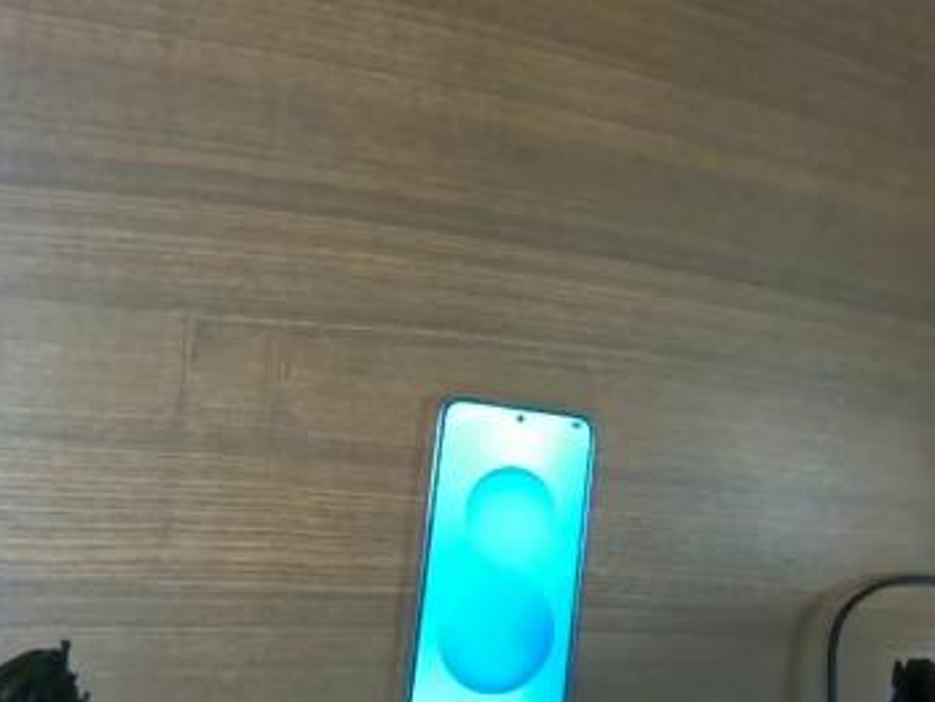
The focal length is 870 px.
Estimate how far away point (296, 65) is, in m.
0.362
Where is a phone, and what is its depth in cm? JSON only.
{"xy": [515, 451], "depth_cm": 37.2}
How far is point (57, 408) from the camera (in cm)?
32.3
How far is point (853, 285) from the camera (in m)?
0.450
